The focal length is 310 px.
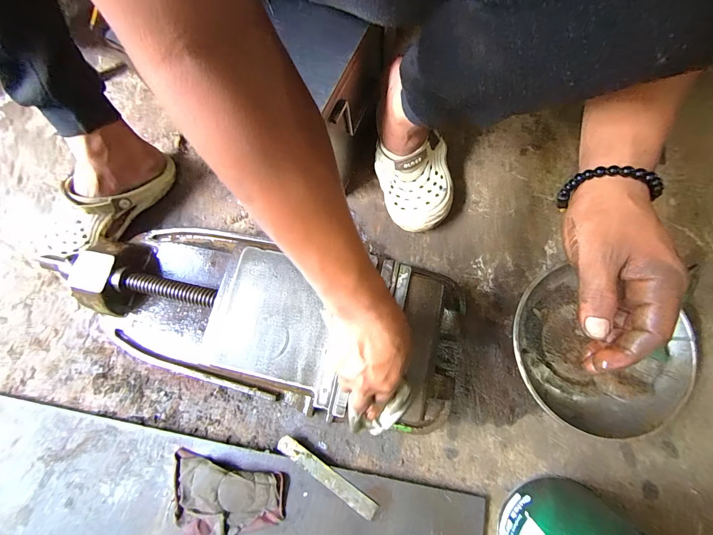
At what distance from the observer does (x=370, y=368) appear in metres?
0.288

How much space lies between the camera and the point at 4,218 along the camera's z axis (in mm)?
640

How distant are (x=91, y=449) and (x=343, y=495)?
42.9 cm

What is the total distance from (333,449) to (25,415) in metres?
0.561

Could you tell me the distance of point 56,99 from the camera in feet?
1.328

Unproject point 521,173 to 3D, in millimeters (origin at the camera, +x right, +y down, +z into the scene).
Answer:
(306, -175, 567)

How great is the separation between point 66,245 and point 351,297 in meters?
0.585

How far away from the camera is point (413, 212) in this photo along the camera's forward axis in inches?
20.02

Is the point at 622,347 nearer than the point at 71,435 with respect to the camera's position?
Yes

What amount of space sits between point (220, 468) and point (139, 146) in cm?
53.6

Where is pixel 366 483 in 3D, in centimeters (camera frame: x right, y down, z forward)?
(1.5, 32.4, 45.8)

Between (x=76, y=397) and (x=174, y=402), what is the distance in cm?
19.4

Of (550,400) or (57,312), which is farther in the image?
(57,312)

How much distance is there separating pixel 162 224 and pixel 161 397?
0.320 metres

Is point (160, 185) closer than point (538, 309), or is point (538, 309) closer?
point (538, 309)

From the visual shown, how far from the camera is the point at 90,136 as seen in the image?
1.496ft

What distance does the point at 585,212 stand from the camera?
0.215 m

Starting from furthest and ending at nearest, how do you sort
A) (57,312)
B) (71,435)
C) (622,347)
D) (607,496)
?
(57,312)
(71,435)
(607,496)
(622,347)

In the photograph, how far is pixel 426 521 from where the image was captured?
17.32 inches

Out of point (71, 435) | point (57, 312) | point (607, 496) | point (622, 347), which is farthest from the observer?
point (57, 312)

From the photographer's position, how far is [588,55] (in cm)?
16.6

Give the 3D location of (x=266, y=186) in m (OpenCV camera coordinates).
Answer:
(-0.058, -0.052, 0.195)

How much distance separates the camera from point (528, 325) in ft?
1.601
